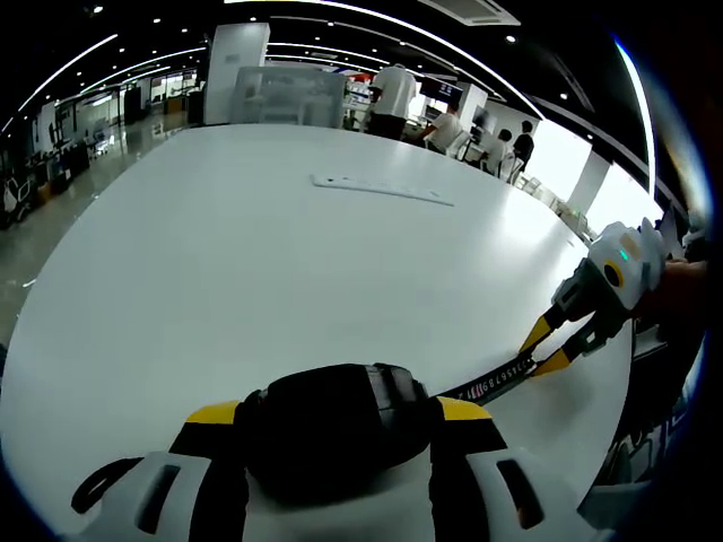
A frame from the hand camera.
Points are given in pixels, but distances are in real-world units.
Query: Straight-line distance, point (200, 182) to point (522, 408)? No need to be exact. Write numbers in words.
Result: Fifty centimetres
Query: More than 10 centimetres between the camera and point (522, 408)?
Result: Yes
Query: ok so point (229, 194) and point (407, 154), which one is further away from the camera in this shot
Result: Point (407, 154)
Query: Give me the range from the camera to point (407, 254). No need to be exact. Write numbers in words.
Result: Twenty-six centimetres
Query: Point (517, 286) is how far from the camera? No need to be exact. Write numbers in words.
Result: Twenty-seven centimetres
